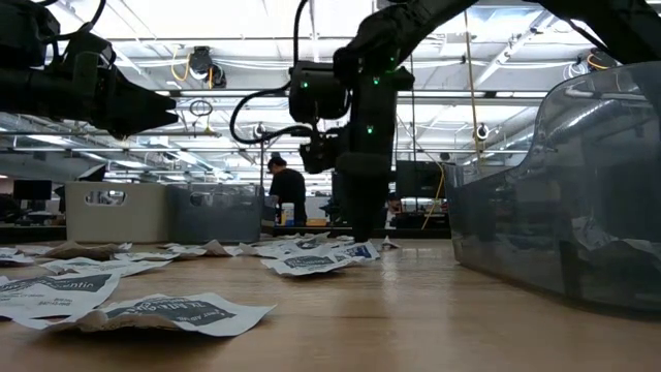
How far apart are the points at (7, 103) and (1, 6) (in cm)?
11.1
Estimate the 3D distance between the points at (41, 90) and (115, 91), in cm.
8.3
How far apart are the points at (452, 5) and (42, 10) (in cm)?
50.4
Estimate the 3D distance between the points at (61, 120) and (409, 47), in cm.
46.0
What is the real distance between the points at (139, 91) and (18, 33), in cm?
14.4
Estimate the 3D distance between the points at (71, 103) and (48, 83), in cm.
3.1
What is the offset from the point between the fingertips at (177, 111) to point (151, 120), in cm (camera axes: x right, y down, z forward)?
-4.6, 0.9, 1.8
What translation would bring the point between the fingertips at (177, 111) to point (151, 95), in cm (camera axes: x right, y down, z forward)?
-1.0, -0.8, -4.9
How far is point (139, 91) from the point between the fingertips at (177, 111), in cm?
6.0
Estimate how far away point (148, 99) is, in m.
0.417
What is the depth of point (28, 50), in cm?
40.5
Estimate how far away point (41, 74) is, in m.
0.396
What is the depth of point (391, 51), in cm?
41.0
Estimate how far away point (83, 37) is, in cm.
41.5
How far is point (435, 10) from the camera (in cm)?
41.3
